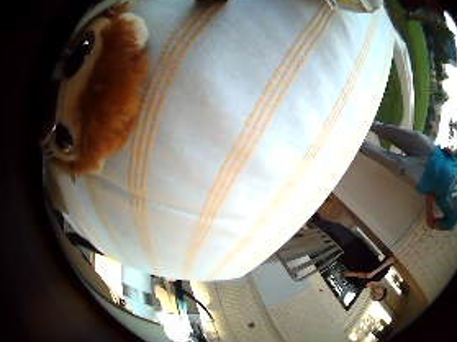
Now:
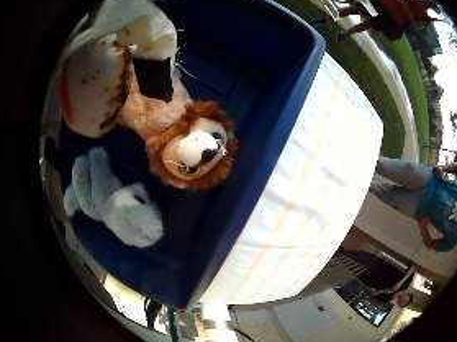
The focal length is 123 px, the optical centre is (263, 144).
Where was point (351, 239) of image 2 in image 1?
[328, 208]
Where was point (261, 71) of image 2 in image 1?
out of view
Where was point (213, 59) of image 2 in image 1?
out of view
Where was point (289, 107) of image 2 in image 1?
moved
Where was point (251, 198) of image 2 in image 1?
moved
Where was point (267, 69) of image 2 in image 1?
out of view
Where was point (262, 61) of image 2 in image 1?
out of view
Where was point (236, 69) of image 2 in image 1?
out of view
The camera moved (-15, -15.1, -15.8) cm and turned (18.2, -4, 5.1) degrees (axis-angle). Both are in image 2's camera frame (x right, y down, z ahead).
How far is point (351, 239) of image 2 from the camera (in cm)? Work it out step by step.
Same point in image 1: (328, 208)
Lens distortion: too large to triangulate
Estimated depth ≈ 127.4 cm
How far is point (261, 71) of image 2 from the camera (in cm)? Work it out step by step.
Same point in image 1: out of view, so can't triangulate
Estimated depth ≈ 15.4 cm
